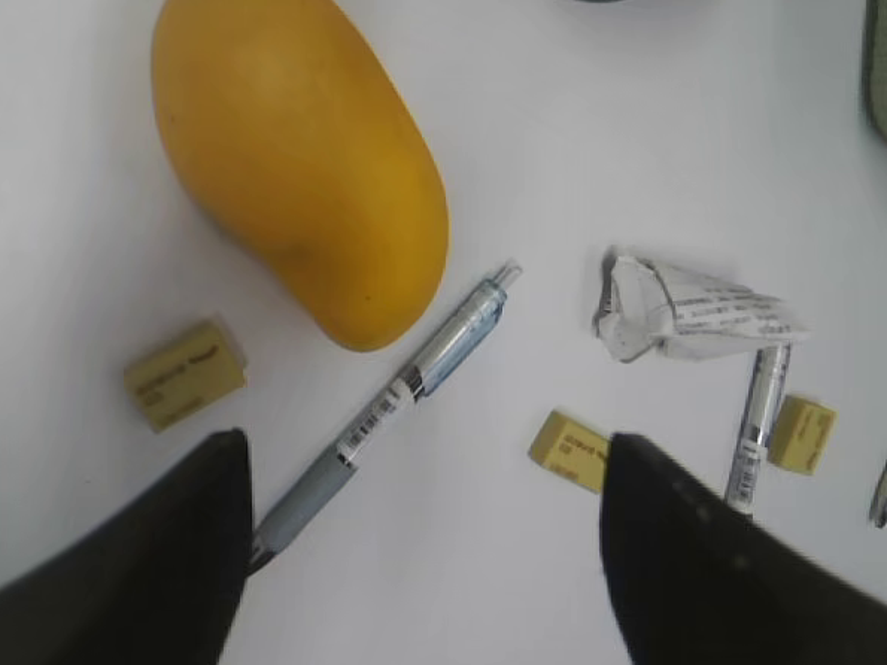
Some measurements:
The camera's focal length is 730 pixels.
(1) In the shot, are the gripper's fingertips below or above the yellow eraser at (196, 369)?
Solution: below
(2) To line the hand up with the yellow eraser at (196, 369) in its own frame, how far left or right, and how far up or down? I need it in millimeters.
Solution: left: 72 / down: 32
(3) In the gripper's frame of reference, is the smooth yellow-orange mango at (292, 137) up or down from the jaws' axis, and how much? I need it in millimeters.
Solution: up: 44
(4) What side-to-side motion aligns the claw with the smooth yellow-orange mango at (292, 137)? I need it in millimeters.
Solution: left: 34
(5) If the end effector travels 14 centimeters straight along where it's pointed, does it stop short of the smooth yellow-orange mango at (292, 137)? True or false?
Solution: false
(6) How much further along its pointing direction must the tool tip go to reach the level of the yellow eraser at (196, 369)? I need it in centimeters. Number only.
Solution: 11.2
